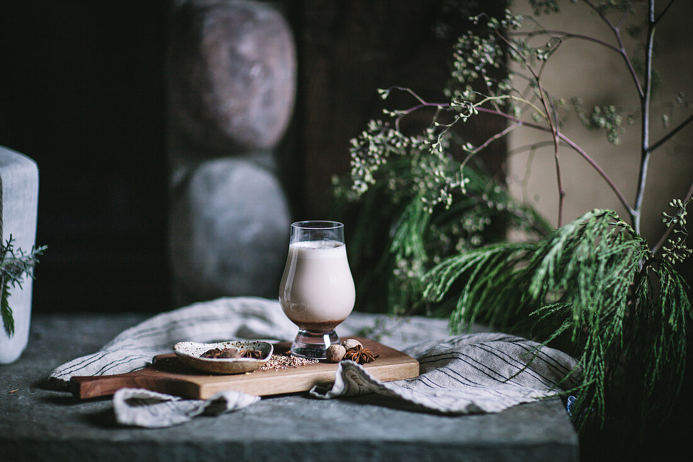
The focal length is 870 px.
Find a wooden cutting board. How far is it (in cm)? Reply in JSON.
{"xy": [247, 381], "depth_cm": 69.8}
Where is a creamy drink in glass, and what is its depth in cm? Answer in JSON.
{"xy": [317, 285], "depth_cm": 74.1}
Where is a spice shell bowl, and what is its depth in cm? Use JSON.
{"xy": [222, 363], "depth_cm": 70.2}
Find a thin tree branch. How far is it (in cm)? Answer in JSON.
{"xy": [574, 147], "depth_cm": 80.6}
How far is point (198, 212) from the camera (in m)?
1.031
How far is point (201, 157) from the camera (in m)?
1.047
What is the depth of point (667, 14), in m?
0.946
